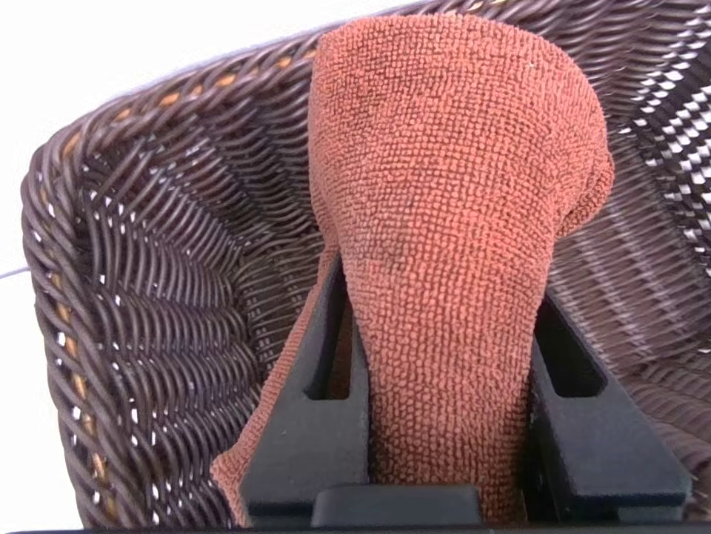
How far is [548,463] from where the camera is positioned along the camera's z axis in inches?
2.66

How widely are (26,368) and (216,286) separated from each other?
0.377ft

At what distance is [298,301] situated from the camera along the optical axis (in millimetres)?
239

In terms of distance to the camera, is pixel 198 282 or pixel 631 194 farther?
pixel 631 194

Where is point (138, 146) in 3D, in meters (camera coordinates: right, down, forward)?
(-0.075, -0.042, 0.171)

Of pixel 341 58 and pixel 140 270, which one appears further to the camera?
pixel 140 270

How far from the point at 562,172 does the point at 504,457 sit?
51 mm

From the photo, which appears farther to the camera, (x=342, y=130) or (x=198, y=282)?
(x=198, y=282)

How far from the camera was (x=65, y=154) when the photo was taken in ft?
0.526

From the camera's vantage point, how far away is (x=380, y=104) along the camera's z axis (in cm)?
8.4

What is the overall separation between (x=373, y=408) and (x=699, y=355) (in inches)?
8.34

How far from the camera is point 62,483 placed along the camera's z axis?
239 millimetres

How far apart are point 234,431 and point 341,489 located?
15.1 centimetres

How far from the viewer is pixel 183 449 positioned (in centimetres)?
16.6

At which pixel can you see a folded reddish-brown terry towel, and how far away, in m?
(452, 170), 0.077 m

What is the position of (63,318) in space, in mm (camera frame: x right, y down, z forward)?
(-87, 15, 149)

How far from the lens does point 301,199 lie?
231mm

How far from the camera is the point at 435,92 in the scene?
0.081 m
